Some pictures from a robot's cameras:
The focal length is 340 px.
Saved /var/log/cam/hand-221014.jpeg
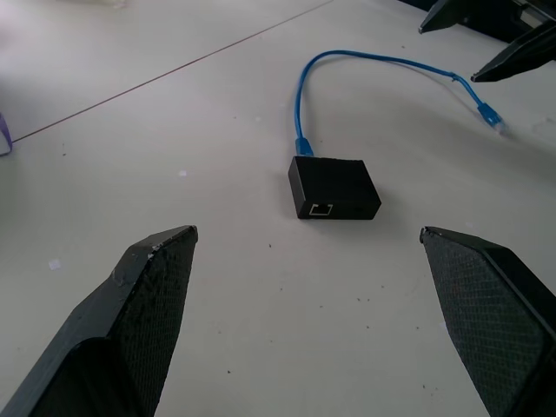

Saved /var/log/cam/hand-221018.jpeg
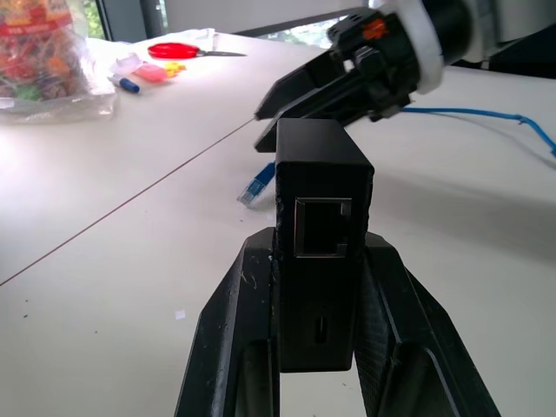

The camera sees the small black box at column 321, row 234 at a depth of 7.6 centimeters.
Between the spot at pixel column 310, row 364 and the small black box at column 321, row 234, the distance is 3.5 centimeters.
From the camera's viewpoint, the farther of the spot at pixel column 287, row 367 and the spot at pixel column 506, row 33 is the spot at pixel column 506, row 33.
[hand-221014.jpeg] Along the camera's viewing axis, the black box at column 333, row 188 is 22.5 centimeters out.
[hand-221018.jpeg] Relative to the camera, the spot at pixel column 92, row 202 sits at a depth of 26.0 centimeters.
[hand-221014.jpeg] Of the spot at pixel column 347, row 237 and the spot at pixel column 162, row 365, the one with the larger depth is the spot at pixel column 347, row 237.
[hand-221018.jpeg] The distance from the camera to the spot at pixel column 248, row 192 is 25.3 centimeters.
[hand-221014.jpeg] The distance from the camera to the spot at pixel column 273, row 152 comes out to 27.0 centimeters.
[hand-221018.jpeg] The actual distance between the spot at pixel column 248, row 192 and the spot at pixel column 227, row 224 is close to 3.2 centimeters.
